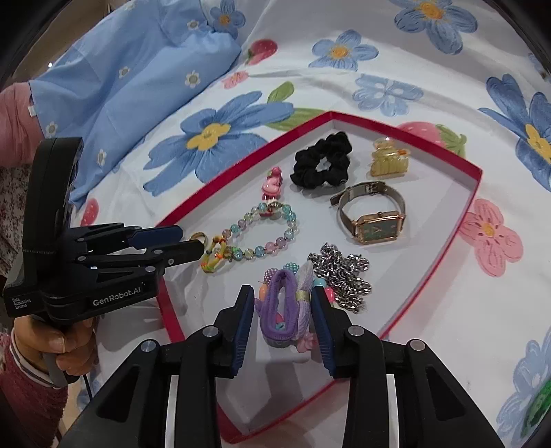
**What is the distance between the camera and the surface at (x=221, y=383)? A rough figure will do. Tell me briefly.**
I'd estimate 117 mm.

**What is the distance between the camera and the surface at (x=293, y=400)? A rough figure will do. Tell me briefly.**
I'd estimate 101 mm.

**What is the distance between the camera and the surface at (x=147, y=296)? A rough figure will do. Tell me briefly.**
I'd estimate 108 mm.

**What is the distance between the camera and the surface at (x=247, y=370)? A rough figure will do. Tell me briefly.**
I'd estimate 121 mm.

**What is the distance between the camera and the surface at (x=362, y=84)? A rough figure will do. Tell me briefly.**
I'd estimate 259 mm.

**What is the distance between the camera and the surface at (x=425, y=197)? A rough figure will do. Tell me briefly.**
I'd estimate 159 mm.

